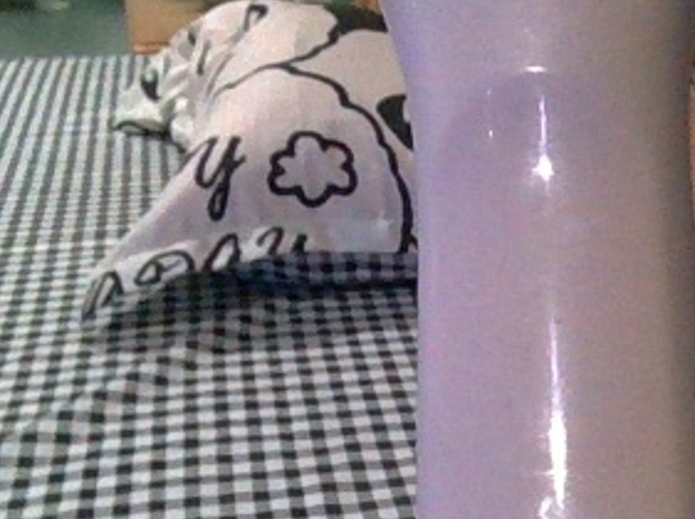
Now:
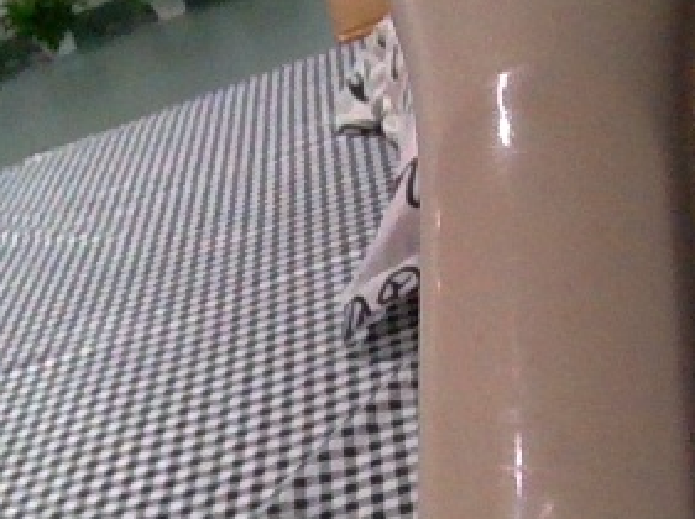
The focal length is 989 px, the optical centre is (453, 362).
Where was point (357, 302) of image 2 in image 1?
[108, 278]
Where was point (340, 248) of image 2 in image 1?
[94, 233]
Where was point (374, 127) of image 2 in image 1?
[159, 129]
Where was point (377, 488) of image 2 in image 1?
[89, 483]
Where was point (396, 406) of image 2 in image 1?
[132, 400]
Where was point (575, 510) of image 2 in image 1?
moved
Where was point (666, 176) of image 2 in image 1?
moved
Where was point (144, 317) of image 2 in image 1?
out of view
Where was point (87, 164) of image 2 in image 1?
out of view
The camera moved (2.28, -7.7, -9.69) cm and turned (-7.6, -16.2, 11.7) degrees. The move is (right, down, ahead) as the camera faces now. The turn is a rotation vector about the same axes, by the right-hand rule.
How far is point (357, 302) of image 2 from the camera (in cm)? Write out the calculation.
In image 1: (108, 278)
Lens distortion: small
With the camera's turn undone = (108, 278) rotated by (7.6, 16.2, -11.7) degrees = (374, 194)
Shift in y = 194 − 302 = -108 px
Pixels from centre = 194 − 362 = -168 px
Depth = (focal length × move down − pixels from centre × move ahead) ÷ shift = (989 × (-7.7) − (-168) × (-9.69)) ÷ (-108) = (-7615.3 − 1627.92) ÷ (-108) = -9243.22 ÷ (-108) = 85.6 cm
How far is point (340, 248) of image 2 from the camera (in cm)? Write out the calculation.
In image 1: (94, 233)
Lens distortion: small
With the camera's turn undone = (94, 233) rotated by (7.6, 16.2, -11.7) degrees = (352, 154)
Shift in y = 154 − 248 = -94 px
Pixels from centre = 154 − 362 = -208 px
Depth = (focal length × move down − pixels from centre × move ahead) ÷ shift = (989 × (-7.7) − (-208) × (-9.69)) ÷ (-94) = (-7615.3 − 2015.52) ÷ (-94) = -9630.82 ÷ (-94) = 102.5 cm
